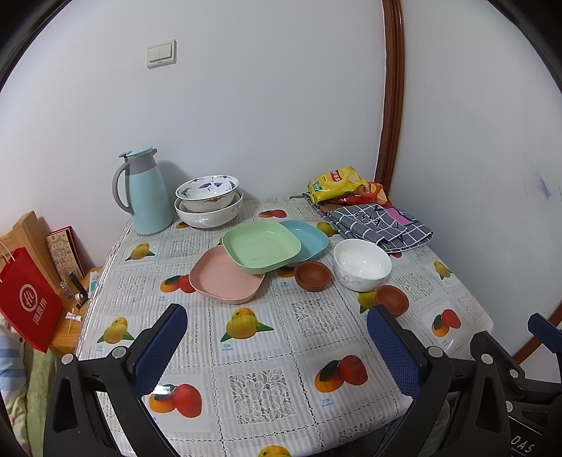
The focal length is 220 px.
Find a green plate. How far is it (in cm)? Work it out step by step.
Position in the image: (264, 246)
Opposite edges: (230, 256), (295, 236)
Size in the image = sqrt((295 - 230)^2 + (256 - 236)^2) = 68 px
Real size: about 13.8 cm
Depth = focal length * real size / size in the image = 220 * 13.8 / 68 = 44.6 cm
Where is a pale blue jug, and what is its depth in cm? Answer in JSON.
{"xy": [151, 210], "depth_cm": 51.1}
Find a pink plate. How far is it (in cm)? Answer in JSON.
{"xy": [215, 276], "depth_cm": 41.9}
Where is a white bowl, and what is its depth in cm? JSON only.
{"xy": [361, 265], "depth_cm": 43.7}
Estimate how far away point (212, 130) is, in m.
0.569
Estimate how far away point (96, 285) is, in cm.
37.3
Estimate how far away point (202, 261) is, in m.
0.430
